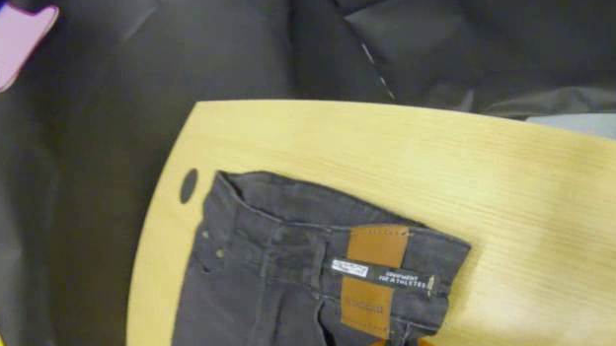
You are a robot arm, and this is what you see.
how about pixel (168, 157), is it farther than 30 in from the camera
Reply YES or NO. NO
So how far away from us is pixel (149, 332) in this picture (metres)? Around 0.43 m.
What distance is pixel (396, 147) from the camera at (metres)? Roughly 0.23 m from the viewpoint.
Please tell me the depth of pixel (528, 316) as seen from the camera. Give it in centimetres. Pixel (528, 316) sits about 12 cm away.
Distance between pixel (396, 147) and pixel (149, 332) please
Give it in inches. Somewhere around 20 in.
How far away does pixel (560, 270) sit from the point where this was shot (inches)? Close to 5 in.
